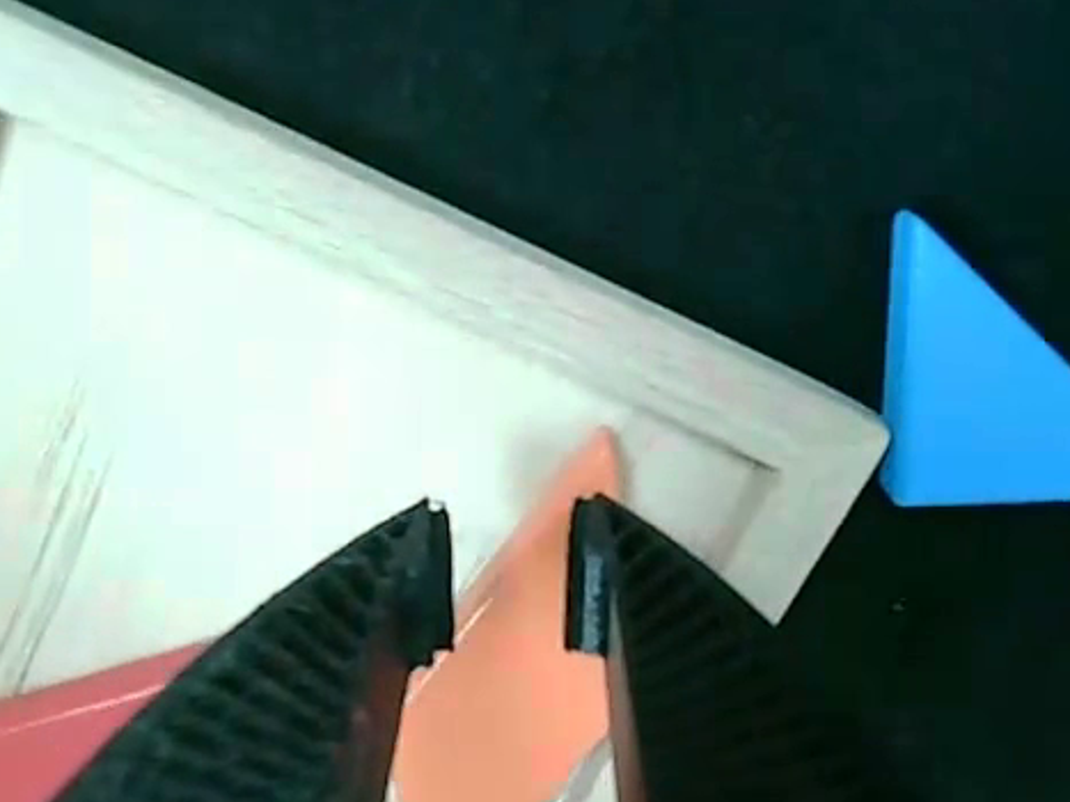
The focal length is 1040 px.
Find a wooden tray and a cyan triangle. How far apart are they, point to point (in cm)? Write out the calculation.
Wooden tray: pixel (143, 347), depth ≈ 13.0 cm
Cyan triangle: pixel (993, 415), depth ≈ 11.9 cm
Gap in the image plane ≈ 10.1 cm
Depth gap = 13.0 − 11.9 = 1.1 cm
Distance = √(gap in the image plane² + depth gap²) = √(10.1² + 1.1²) = 10.2 cm
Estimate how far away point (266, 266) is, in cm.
12.5
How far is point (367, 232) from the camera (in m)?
0.122
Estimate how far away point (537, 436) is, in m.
0.129
